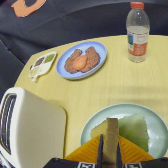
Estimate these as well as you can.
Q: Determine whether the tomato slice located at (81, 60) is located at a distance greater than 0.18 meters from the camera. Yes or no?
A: Yes
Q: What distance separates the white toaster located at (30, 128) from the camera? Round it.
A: 0.16 meters.
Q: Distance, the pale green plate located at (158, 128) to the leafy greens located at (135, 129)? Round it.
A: Roughly 0.06 meters.
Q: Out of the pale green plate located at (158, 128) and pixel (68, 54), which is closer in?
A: The pale green plate located at (158, 128), I think.
